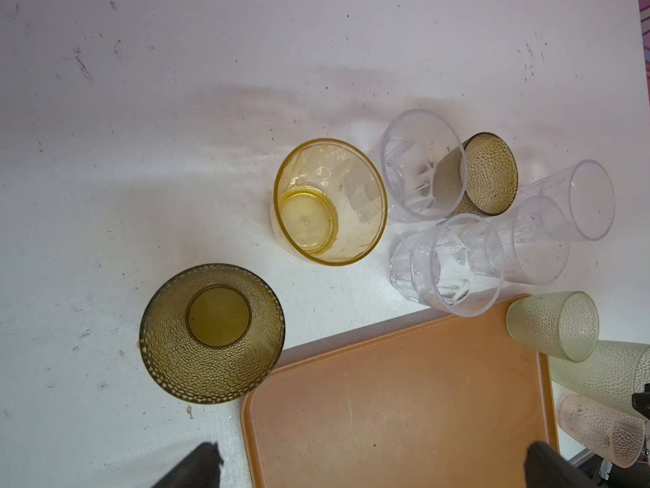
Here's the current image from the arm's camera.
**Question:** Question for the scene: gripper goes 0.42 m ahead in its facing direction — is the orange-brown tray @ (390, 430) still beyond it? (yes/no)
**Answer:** no

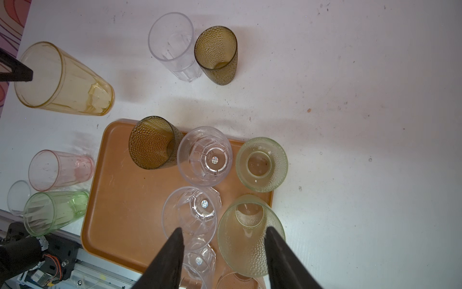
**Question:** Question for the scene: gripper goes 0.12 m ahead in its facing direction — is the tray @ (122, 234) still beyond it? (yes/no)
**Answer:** yes

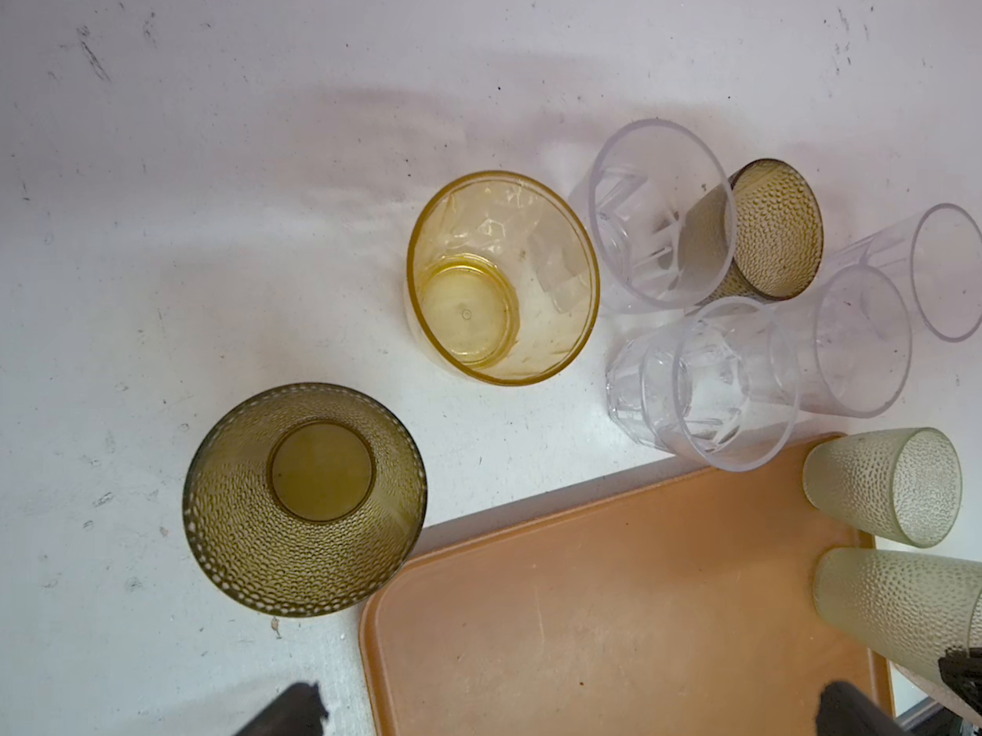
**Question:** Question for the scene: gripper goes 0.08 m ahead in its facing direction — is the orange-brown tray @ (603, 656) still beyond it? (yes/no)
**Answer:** yes

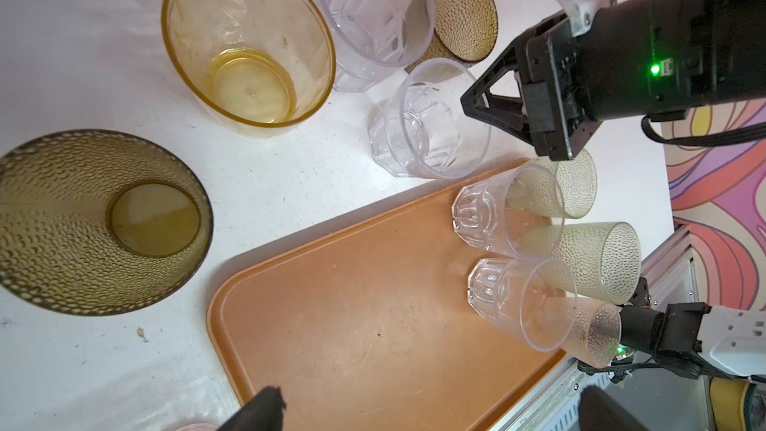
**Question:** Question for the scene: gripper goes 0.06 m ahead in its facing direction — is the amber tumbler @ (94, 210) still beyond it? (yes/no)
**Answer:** yes

